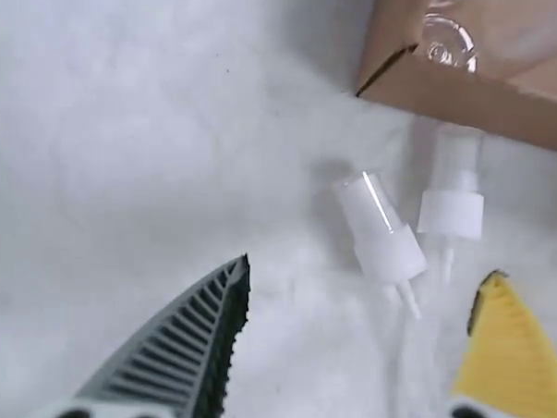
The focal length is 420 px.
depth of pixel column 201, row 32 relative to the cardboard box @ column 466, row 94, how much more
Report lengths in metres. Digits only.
0.031

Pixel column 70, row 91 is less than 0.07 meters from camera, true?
Nope

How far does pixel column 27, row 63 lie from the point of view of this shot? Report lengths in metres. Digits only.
0.165

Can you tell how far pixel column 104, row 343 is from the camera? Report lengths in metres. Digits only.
0.161

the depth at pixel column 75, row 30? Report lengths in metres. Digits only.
0.168

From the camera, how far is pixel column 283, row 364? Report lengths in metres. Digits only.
0.167

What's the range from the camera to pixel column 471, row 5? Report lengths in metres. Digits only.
0.182

